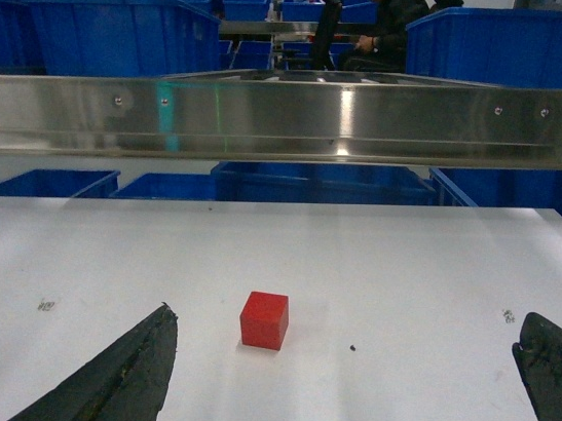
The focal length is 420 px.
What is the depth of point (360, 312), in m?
0.408
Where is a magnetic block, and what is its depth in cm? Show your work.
Position in the image: (265, 317)
Opposite edges: (260, 346), (268, 294)
Span in the image = sqrt((268 - 260)^2 + (346 - 294)^2) = 53 px
Physical span: about 4.6 cm
Depth = focal length * physical span / span in the image = 420 * 4.6 / 53 = 36.5 cm
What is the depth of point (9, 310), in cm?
40.3
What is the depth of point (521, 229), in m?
0.561
